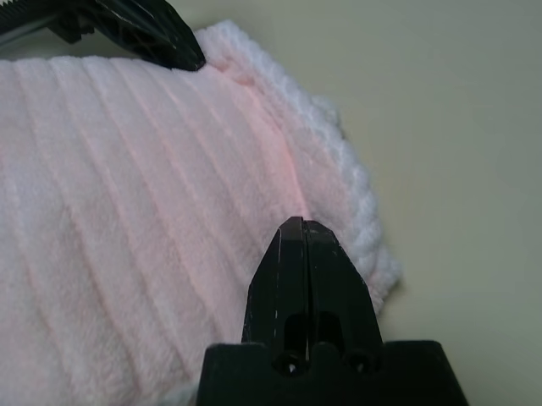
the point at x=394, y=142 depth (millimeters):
171
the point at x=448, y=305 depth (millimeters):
121
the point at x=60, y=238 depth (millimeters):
142
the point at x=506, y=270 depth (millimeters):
130
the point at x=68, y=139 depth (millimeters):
165
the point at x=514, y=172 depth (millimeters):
161
